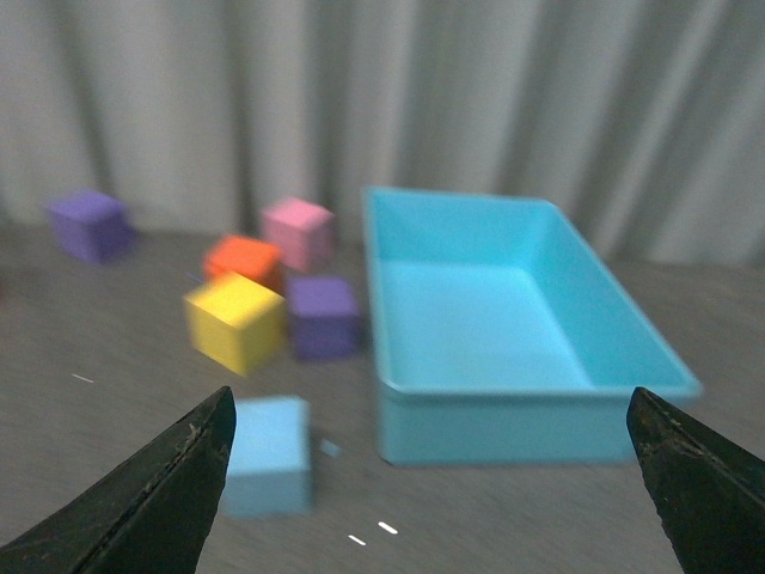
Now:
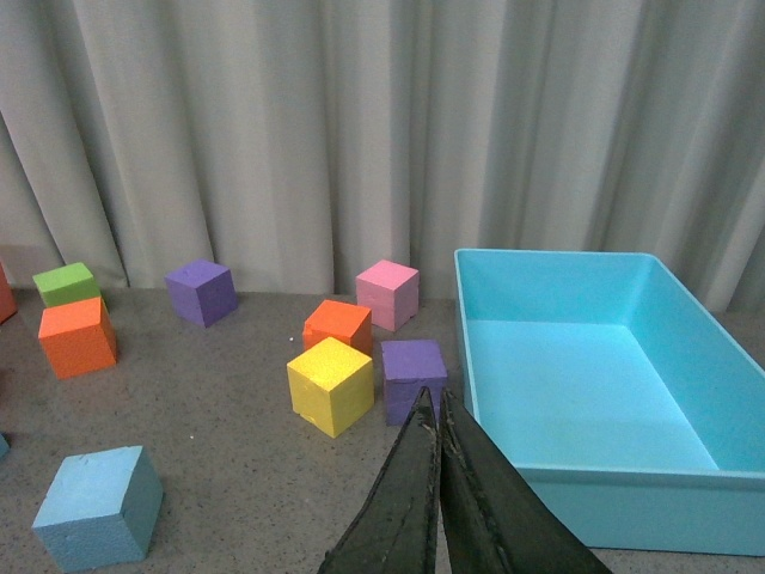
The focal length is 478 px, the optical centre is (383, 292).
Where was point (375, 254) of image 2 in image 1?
[286, 192]
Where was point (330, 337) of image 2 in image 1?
[237, 275]
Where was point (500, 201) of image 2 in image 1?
[413, 143]
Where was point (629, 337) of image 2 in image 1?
[527, 279]
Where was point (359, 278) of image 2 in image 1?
[269, 216]
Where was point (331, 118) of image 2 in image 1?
[237, 41]
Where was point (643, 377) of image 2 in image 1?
[537, 315]
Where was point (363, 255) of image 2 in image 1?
[274, 193]
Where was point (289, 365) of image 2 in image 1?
[193, 302]
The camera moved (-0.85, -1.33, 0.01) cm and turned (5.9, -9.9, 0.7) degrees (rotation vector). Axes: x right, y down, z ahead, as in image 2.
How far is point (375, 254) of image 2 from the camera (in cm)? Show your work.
Same point in image 1: (286, 192)
Lens distortion: small
Without the rotation = (286, 192) rotated by (-5.9, 9.9, -0.7) degrees = (370, 245)
Disparity in y = 245 - 254 = -9 px, too small to triangulate
Depth ≈ 68.4 cm
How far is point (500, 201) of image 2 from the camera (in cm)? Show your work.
Same point in image 1: (413, 143)
Lens distortion: small
Without the rotation = (413, 143) rotated by (-5.9, 9.9, -0.7) degrees = (494, 192)
Disparity in y = 192 - 201 = -9 px, too small to triangulate
Depth ≈ 64.9 cm
